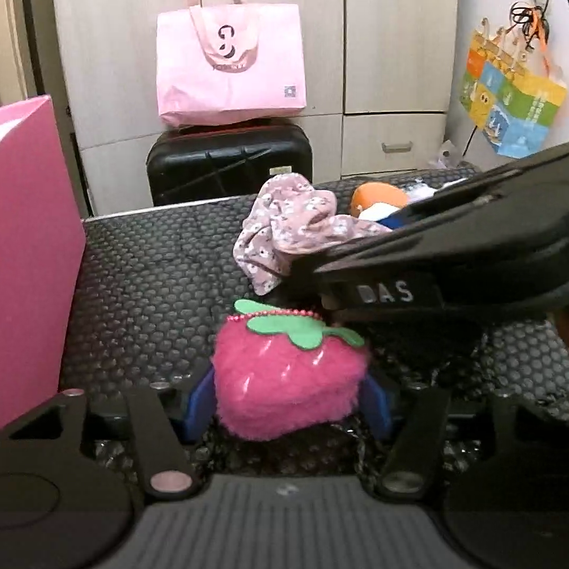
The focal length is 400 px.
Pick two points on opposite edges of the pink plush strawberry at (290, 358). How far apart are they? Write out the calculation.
True size ≈ 4.9 cm
Endpoints: (275, 439), (300, 310)
Apparent size = √((300 − 275)² + (439 − 310)²) = 131 px
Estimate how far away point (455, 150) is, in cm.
102.7
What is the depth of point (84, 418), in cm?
7.8
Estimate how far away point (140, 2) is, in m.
0.69
